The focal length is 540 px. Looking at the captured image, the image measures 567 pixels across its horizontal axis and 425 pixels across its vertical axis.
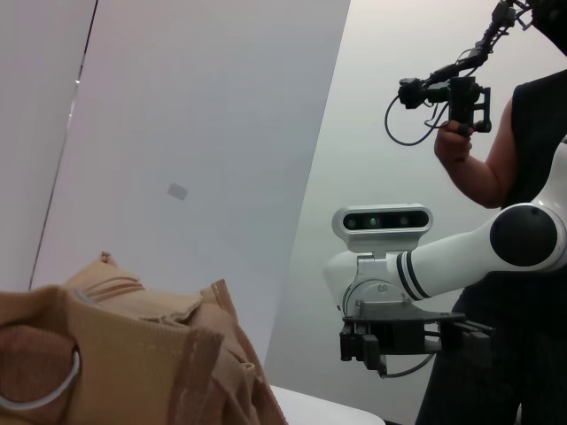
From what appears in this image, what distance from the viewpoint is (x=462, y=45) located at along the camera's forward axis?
221.0 cm

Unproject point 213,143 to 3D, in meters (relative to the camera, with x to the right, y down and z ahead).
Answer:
(-0.107, -0.120, 0.908)

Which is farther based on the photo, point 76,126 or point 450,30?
point 450,30

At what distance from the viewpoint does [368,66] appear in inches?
86.89

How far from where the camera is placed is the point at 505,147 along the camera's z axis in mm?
1023

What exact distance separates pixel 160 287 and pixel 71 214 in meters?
0.19

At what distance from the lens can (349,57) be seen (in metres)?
2.21

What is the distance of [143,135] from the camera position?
0.91 meters

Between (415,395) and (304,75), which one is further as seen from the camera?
(415,395)

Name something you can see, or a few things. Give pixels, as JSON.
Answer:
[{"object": "bag", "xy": [134, 355]}]

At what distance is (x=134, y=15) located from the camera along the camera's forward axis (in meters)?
0.91

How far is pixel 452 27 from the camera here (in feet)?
7.26

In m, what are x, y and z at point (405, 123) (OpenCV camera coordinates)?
(0.519, -0.373, 2.202)

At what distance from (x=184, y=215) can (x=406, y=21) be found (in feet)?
5.49

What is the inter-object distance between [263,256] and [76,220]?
12.46 inches

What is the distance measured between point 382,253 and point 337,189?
1491 millimetres

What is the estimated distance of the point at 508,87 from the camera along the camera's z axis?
2110 millimetres

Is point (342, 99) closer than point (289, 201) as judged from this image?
No
